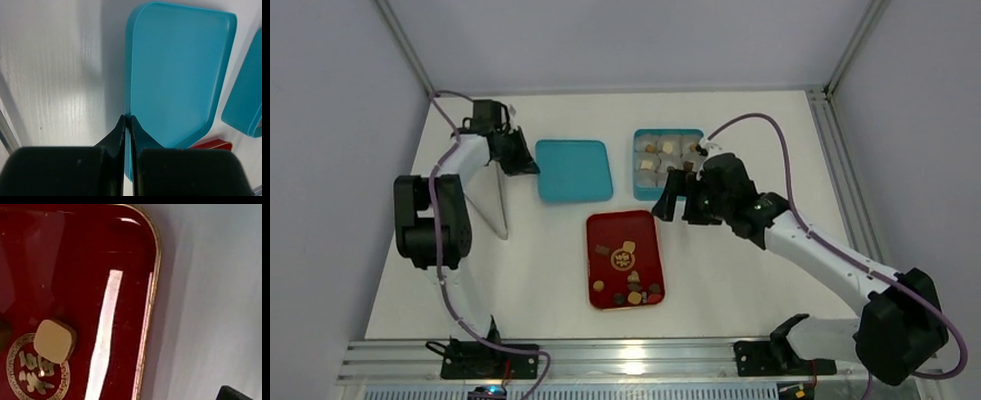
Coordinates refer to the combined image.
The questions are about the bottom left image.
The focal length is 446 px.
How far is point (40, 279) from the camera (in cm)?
30.7
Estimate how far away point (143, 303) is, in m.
0.271
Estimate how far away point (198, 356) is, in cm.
26.1
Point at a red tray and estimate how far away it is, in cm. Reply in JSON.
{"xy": [120, 298], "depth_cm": 27.8}
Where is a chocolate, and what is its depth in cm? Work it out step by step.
Pixel: (56, 340)
Edge pixels: (45, 359), (63, 323)
Span in the image = √((63 − 45)² + (359 − 323)²) = 40 px
Actual span ≈ 2.8 cm
Depth = focal length × actual span ÷ span in the image = 446 × 2.8 ÷ 40 = 31.2 cm
